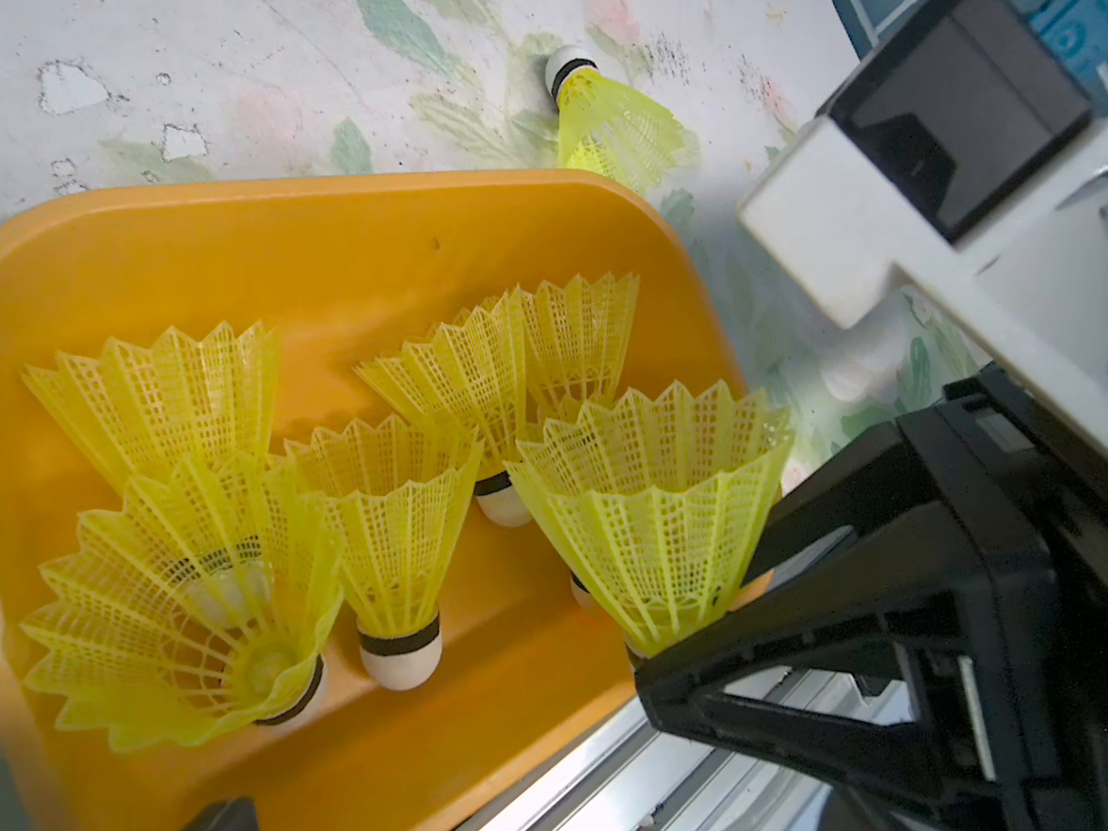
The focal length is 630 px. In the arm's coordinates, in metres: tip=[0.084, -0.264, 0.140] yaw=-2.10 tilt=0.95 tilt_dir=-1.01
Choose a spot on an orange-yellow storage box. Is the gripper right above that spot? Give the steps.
Orange-yellow storage box: at (258, 235)
Spot straight below the gripper: (313, 742)
Offset right in the image: about -0.042 m
Offset up in the image: about 0.131 m
Image right, in the arm's axes = (cos(yaw), sin(yaw)) = (cos(-2.10), sin(-2.10)) = (-0.505, -0.863)
Image up, in the arm's axes = (-sin(yaw), cos(yaw)) = (0.863, -0.505)
Move = offset right * image right + offset up * image up = -0.042 * (-0.505, -0.863) + 0.131 * (0.863, -0.505) = (0.134, -0.030) m
New position = tip + move = (0.084, -0.264) + (0.134, -0.030) = (0.218, -0.294) m
Distance to move = sqrt(0.134^2 + (-0.030)^2) = 0.137 m
Lined up (within 0.02 m)? 0.137 >= 0.02, so no
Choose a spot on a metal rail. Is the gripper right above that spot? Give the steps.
Metal rail: at (630, 821)
Spot straight below the gripper: (313, 742)
Offset right in the image: about 0.128 m
Offset up in the image: about -0.034 m
Image right, in the arm's axes = (cos(yaw), sin(yaw)) = (cos(-2.10), sin(-2.10)) = (-0.505, -0.863)
Image up, in the arm's axes = (-sin(yaw), cos(yaw)) = (0.863, -0.505)
Move = offset right * image right + offset up * image up = 0.128 * (-0.505, -0.863) + (-0.034) * (0.863, -0.505) = (-0.094, -0.093) m
New position = tip + move = (0.084, -0.264) + (-0.094, -0.093) = (-0.010, -0.357) m
Distance to move = sqrt((-0.094)^2 + (-0.093)^2) = 0.132 m
Lined up (within 0.02 m)? 0.132 >= 0.02, so no
